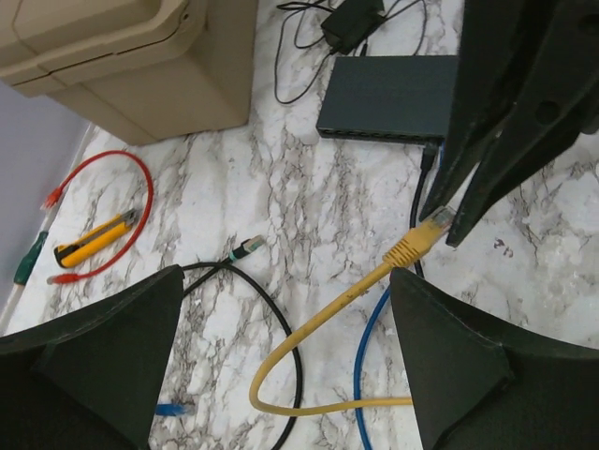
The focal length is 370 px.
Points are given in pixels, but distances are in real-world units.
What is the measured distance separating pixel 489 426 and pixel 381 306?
28.1 centimetres

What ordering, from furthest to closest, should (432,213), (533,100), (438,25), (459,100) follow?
(438,25), (432,213), (459,100), (533,100)

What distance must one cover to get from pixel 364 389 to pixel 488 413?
0.297 meters

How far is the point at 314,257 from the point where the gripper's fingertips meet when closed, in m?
0.254

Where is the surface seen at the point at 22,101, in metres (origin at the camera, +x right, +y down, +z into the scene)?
(-0.411, -0.187, 0.532)

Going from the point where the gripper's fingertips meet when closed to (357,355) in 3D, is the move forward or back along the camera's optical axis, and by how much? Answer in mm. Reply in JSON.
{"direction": "forward", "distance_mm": 202}

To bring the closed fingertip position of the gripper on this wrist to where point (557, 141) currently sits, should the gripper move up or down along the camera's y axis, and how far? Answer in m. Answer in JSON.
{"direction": "up", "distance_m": 0.060}

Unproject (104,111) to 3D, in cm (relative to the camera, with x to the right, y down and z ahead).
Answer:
(-24.6, -14.7, 45.1)

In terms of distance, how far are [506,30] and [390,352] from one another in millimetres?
291

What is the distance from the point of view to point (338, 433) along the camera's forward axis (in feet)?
1.116

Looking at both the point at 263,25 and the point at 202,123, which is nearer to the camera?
the point at 202,123

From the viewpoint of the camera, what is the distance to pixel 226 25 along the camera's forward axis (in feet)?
1.439

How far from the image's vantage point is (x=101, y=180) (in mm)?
557

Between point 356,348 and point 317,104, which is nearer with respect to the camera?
point 356,348

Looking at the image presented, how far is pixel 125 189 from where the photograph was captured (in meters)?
0.532

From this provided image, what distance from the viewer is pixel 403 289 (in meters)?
0.130

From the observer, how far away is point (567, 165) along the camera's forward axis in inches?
13.60

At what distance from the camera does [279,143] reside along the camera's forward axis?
46.6 cm

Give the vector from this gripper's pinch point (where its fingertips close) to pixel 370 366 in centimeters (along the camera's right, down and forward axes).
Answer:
(7.1, 11.1, 20.0)

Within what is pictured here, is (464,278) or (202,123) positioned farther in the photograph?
(202,123)

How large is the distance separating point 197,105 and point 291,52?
0.161 meters

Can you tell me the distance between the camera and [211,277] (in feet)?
1.435

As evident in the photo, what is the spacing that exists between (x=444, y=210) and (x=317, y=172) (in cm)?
26.0

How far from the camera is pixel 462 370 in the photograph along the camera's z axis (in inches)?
3.26

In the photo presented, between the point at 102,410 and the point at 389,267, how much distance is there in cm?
13.2

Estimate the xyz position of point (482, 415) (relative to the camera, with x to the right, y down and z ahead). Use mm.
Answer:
(37, 38, 74)

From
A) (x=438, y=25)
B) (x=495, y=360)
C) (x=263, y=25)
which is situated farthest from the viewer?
(x=263, y=25)
